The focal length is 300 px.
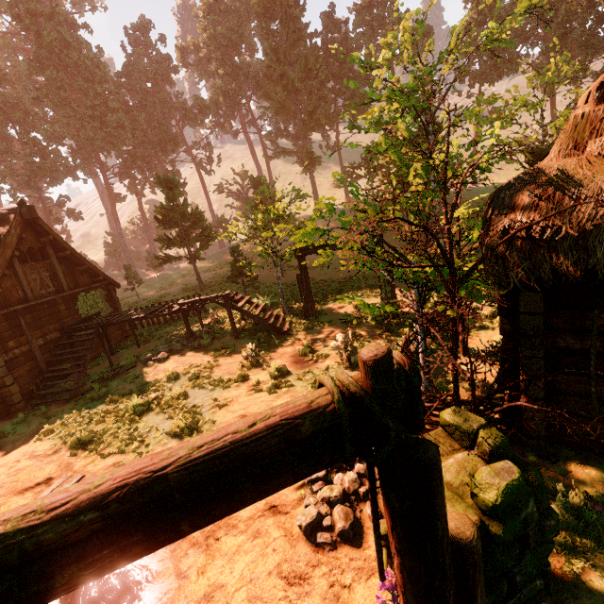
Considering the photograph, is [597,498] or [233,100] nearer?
[597,498]

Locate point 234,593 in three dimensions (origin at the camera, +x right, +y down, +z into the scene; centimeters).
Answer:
(-90, 387, 401)

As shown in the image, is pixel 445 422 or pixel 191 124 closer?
pixel 445 422

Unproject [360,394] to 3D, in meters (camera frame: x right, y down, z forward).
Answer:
(0.30, 0.46, 1.51)

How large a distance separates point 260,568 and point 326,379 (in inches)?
170

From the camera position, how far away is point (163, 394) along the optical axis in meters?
9.94

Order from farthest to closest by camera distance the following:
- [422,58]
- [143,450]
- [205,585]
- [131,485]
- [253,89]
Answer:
[253,89] → [422,58] → [143,450] → [205,585] → [131,485]

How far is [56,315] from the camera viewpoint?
46.4 feet

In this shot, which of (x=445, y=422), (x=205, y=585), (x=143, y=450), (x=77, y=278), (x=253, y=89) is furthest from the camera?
(x=253, y=89)

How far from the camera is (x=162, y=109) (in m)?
40.4

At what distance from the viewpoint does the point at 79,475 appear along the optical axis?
22.3 ft

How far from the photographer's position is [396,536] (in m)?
1.74

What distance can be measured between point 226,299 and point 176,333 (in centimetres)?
516

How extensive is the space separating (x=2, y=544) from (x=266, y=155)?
49.3 m

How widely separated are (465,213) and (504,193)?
2.12 m

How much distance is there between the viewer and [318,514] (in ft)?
15.0

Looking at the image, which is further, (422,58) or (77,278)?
(422,58)

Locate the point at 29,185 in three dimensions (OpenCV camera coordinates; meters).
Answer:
(-29.58, -12.66, 32.81)

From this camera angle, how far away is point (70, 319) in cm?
1488

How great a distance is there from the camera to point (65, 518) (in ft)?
3.90

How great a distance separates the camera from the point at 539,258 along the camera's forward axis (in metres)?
4.14

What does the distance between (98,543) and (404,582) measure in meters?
1.72

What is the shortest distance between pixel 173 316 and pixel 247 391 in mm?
12230
